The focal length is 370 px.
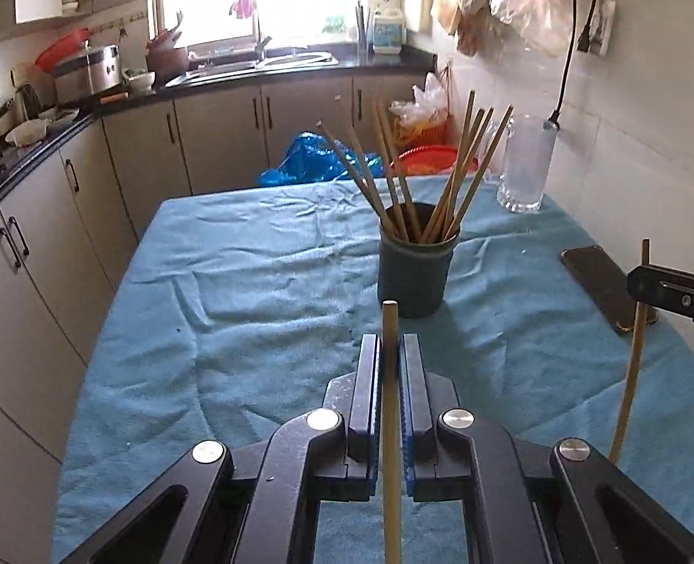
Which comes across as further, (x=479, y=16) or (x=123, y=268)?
(x=123, y=268)

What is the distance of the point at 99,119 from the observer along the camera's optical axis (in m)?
1.215

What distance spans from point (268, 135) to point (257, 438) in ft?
4.489

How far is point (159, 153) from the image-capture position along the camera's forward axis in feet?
4.568

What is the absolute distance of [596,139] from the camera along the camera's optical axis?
58.4 cm

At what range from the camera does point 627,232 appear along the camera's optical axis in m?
0.552

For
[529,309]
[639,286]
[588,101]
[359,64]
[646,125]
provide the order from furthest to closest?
[359,64] > [588,101] > [646,125] > [529,309] > [639,286]

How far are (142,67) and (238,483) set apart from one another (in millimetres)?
2164

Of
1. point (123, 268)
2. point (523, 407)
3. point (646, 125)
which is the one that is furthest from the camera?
point (123, 268)

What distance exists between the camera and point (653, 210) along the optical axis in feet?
1.565

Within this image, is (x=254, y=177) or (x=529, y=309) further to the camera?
(x=254, y=177)

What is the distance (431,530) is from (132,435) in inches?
10.69

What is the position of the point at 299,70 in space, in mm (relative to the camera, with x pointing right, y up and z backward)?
(-204, 812, -1278)

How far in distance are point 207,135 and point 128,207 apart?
54.8 cm

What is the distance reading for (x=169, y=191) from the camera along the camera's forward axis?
59.69 inches

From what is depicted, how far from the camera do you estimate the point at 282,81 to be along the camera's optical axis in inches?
51.08

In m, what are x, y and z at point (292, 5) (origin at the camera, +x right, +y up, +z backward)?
(-0.337, 1.435, -1.565)

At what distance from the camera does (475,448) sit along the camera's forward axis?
7.0 cm

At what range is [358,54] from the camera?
1.602 metres

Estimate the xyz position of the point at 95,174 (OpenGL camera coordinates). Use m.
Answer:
(-1.044, 0.401, -1.227)

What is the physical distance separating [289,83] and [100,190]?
2.958ft

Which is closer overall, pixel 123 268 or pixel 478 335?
pixel 478 335

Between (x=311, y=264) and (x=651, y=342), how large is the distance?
1.466ft
